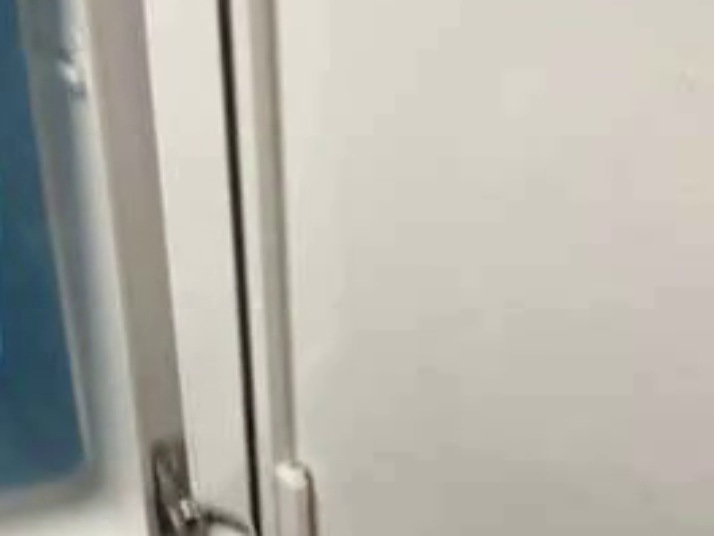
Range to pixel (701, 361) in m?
The camera is 0.235 meters from pixel (701, 361).
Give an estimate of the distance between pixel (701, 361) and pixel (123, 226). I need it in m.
Approximately 0.158 meters.
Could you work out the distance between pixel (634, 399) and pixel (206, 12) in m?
I get 0.134 meters.
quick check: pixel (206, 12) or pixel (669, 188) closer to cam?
Pixel (669, 188) is in front.
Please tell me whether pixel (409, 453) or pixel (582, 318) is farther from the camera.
pixel (409, 453)
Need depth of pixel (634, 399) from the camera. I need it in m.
Pixel (634, 399) sits about 0.246 meters away.
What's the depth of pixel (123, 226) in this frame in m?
About 0.322 meters.
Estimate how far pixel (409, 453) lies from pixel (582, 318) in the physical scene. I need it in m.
I'd say 0.062 meters.
